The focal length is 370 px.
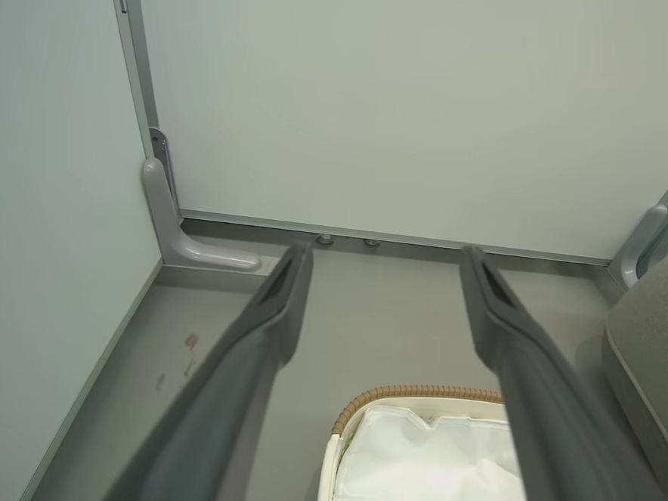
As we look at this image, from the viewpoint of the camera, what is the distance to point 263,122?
60.4 centimetres

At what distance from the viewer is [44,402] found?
1.274 ft

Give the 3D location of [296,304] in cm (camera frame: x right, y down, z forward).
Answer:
(-0.9, 1.3, 9.3)

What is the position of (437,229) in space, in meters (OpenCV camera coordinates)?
(0.214, -0.044, 0.735)

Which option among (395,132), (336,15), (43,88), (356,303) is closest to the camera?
(43,88)

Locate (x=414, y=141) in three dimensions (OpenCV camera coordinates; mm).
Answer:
(139, -188, 614)

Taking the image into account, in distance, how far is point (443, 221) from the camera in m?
0.722

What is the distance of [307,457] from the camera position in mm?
499

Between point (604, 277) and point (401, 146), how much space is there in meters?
0.605

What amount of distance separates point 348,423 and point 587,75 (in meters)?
0.615

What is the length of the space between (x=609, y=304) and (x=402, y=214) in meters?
0.531

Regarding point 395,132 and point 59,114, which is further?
point 395,132

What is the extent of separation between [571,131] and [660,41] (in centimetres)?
17.7

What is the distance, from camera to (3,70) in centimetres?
28.3

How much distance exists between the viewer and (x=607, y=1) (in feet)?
1.503

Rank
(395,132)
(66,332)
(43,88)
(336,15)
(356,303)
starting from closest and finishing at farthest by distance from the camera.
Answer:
1. (43,88)
2. (66,332)
3. (336,15)
4. (395,132)
5. (356,303)

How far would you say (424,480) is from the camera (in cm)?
43.1

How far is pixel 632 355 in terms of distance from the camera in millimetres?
495

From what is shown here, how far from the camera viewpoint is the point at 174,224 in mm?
595

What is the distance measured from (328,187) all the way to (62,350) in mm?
444

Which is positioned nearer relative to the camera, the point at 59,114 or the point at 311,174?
the point at 59,114

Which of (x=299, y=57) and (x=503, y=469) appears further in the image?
(x=299, y=57)

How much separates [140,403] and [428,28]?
2.174ft
